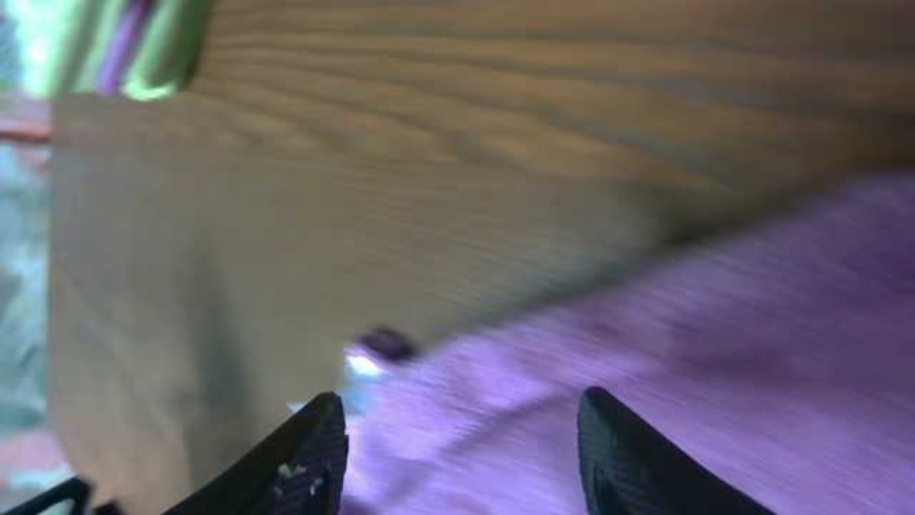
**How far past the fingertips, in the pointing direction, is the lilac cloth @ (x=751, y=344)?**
3.0 centimeters.

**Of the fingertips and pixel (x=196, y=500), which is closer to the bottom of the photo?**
Pixel (x=196, y=500).

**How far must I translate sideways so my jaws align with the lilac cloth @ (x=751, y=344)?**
Right by 7.9 centimeters.

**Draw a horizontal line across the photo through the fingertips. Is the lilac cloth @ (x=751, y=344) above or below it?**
Above.

